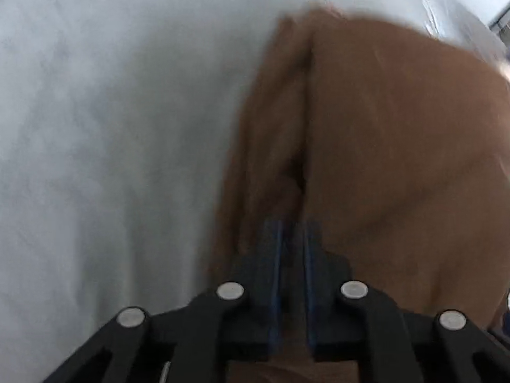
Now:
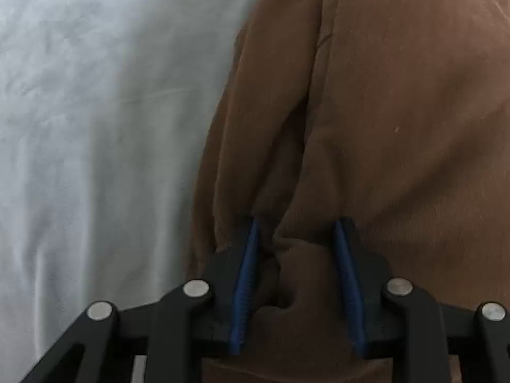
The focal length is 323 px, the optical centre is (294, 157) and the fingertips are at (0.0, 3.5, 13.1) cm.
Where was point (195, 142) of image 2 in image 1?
[206, 209]
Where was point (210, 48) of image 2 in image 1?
[211, 134]
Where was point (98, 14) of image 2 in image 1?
[116, 96]
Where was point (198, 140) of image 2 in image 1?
[208, 207]
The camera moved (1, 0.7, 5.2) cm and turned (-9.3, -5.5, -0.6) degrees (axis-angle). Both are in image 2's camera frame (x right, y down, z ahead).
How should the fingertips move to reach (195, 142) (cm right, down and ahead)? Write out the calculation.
In image 1: (206, 209)
Lens distortion: small
With the camera's turn undone = (206, 209) rotated by (9.3, 5.5, 0.6) degrees = (239, 155)
Disparity in x = 239 − 195 = 44 px
Pixels from centre = 239 − 294 = -55 px
Depth = (focal length × move right − pixels from centre × move ahead) / disparity = (323 × 1 − (-55) × 5.2) / 44 = (323 − (-286)) / 44 = 609 / 44 = 13.8 cm
Right of the camera ≈ -4.4 cm
Down from the camera ≈ -0.7 cm
From the fingertips = (right, down, depth) − fingertips = (-4.4, -0.7, 13.8) − (0.0, 3.5, 13.1) = (-4.4, -4.2, 0.7) cm
Between the fingers? no
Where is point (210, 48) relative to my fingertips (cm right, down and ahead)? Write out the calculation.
In image 1: (211, 134)
Lens distortion: too large to triangulate
Estimated depth ≈ 16.7 cm
Right of the camera ≈ -4.7 cm
Down from the camera ≈ -6.0 cm
From the fingertips = (right, down, depth) − fingertips = (-4.7, -6.0, 16.7) − (0.0, 3.5, 13.1) = (-4.7, -9.5, 3.6) cm
Between the fingers? no
